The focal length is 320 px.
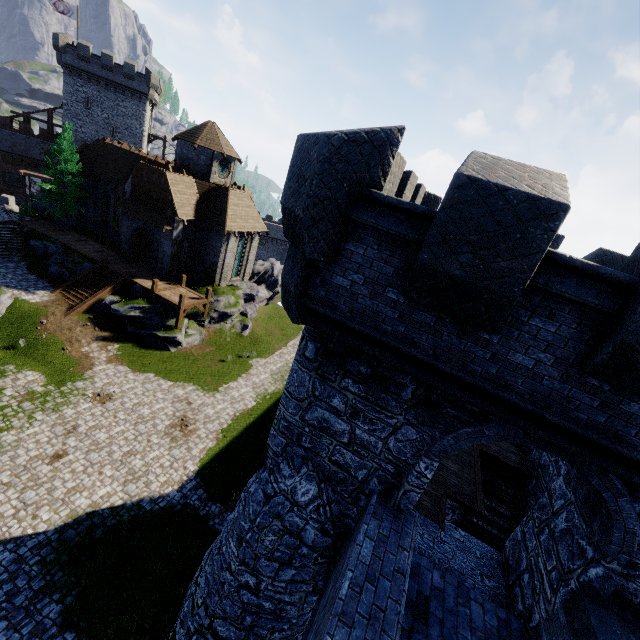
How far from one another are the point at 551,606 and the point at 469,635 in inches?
62.7

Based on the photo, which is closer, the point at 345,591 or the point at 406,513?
the point at 345,591

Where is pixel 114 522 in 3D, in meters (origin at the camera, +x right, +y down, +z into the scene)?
(-9.25, 9.12, 14.41)

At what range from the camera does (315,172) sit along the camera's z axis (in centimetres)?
467

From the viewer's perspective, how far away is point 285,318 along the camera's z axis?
39.2 metres

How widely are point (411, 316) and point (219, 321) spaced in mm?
27296

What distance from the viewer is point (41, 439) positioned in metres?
16.5

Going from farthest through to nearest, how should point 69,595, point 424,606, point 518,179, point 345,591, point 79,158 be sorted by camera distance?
point 79,158 > point 69,595 > point 424,606 > point 345,591 > point 518,179

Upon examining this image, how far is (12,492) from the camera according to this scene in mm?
14031

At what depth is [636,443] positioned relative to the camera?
4383mm

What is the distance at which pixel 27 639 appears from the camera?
35.1 ft

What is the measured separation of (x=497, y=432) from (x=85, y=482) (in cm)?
1835

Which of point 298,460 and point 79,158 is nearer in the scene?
point 298,460

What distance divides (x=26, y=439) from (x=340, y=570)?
18.6 m

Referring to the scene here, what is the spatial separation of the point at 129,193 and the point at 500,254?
107 ft

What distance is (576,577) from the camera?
560 centimetres

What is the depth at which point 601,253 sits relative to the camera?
1203 cm

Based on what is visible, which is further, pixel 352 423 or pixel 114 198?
pixel 114 198

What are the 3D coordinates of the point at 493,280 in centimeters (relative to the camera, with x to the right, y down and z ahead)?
(224, -51, 413)

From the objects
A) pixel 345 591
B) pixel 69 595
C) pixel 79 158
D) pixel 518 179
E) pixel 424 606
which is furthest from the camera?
pixel 79 158

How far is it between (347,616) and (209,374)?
2283cm

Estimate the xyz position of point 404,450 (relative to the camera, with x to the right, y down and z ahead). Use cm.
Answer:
(167, 258, 634)

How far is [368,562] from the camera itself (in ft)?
17.7
